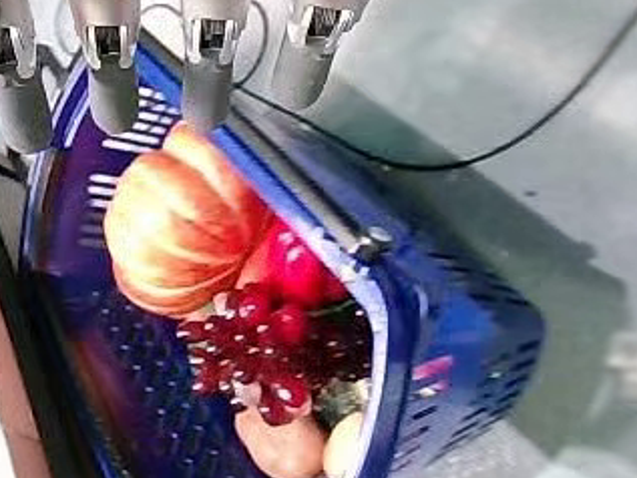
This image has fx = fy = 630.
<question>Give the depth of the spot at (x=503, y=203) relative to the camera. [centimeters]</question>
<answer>It's roughly 68.9 centimeters from the lens.</answer>
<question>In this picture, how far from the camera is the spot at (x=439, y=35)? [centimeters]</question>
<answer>The spot at (x=439, y=35) sits about 75.2 centimeters away.</answer>
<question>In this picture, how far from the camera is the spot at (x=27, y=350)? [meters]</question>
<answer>The spot at (x=27, y=350) sits about 0.544 meters away.</answer>
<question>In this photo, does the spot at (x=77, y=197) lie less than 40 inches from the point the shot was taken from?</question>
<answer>yes</answer>
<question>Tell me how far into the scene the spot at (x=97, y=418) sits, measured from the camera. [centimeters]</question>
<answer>That's 51.3 centimeters.</answer>
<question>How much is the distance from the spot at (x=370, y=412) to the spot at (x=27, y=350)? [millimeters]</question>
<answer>Approximately 352 millimeters.</answer>
